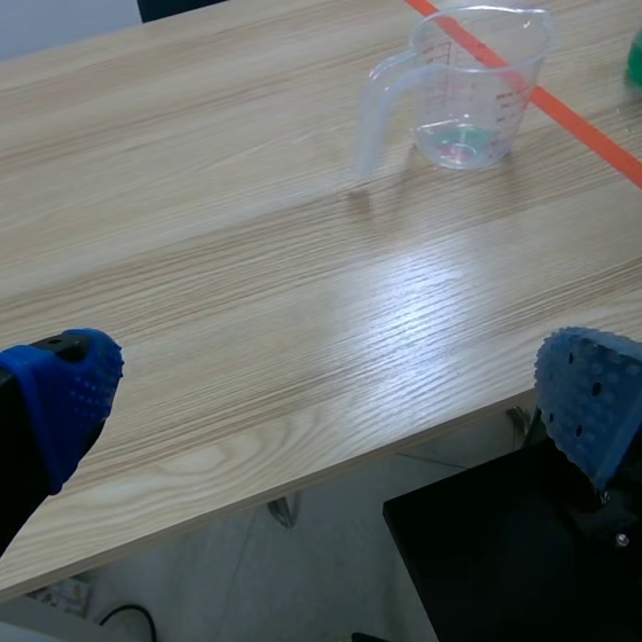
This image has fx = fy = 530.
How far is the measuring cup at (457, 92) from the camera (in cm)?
35.4
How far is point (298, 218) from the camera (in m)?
0.390
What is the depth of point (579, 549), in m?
0.432
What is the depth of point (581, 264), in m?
0.335
